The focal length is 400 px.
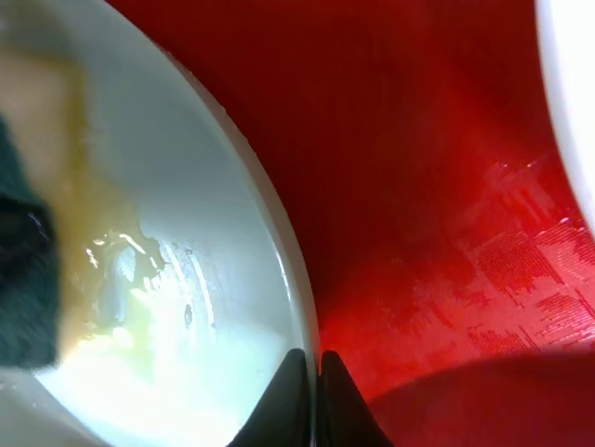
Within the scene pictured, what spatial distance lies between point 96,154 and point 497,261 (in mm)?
113

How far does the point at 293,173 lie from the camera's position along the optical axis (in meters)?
0.099

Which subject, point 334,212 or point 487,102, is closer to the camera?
point 487,102

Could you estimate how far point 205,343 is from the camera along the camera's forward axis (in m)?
0.128

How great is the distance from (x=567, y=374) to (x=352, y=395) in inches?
2.12

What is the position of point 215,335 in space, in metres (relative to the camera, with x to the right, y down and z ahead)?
(-0.025, 0.035, 0.125)

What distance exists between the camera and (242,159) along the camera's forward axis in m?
0.101

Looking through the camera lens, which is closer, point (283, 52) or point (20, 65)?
point (283, 52)

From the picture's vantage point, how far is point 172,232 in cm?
12.0

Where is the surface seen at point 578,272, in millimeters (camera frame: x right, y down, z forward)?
(58, 10, 80)

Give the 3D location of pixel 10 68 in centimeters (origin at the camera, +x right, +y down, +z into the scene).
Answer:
(-8.4, -4.5, 11.9)

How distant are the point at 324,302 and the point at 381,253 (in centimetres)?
2.2

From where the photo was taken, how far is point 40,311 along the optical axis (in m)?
0.137

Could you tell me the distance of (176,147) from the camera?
110 millimetres

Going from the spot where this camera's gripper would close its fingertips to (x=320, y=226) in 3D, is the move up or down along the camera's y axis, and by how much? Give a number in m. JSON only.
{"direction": "up", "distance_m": 0.034}

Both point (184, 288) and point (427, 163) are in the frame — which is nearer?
point (427, 163)

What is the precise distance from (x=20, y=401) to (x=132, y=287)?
0.086m

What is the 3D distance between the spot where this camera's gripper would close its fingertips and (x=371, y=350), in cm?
2.0

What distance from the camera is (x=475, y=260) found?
88 mm

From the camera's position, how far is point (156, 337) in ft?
0.443

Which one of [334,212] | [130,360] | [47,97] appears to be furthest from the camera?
[130,360]

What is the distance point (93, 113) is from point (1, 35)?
3.4 cm

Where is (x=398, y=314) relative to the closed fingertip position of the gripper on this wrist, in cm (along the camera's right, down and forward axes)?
(2.2, -1.2, 0.5)

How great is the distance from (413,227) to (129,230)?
0.281ft

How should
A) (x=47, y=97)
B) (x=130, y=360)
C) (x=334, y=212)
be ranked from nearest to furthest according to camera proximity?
(x=334, y=212) < (x=47, y=97) < (x=130, y=360)

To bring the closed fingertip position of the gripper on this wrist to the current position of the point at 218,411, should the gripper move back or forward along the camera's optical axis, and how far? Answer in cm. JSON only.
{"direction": "forward", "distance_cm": 3.9}

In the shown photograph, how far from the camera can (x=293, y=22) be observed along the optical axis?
0.287 feet
